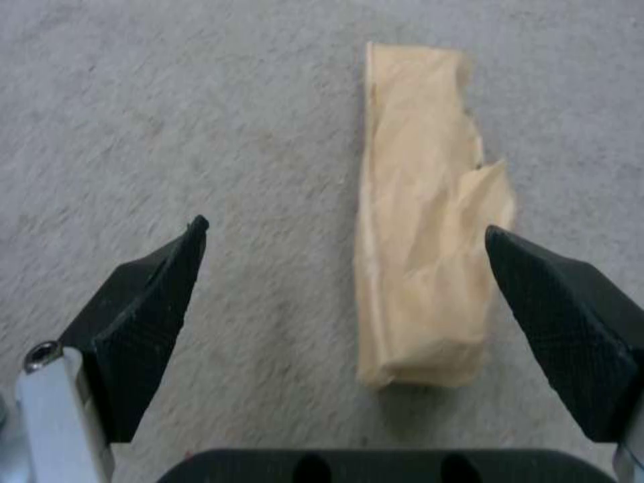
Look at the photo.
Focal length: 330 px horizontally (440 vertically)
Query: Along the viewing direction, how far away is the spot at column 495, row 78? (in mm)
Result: 243 millimetres
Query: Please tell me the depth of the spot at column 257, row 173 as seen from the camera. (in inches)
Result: 8.2 inches
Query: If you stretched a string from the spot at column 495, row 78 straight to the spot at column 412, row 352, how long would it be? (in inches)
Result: 7.8 inches
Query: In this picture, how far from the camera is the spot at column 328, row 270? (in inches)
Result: 7.4 inches
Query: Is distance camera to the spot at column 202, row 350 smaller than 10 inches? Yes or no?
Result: Yes
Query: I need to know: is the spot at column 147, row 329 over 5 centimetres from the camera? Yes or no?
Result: Yes
